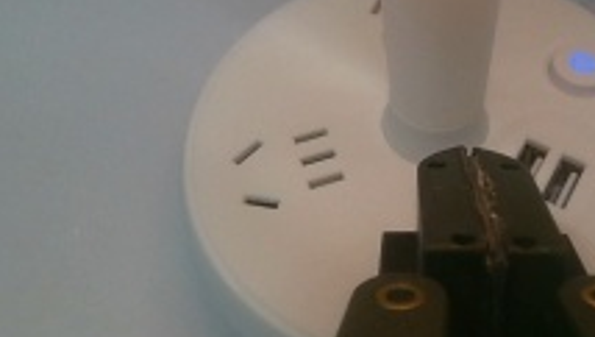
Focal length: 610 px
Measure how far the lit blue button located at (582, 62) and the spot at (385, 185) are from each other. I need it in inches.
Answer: About 2.3 inches
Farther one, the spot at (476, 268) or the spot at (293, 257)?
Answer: The spot at (293, 257)
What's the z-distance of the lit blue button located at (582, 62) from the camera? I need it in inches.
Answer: About 5.4 inches
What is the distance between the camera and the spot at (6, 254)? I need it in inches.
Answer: About 6.6 inches
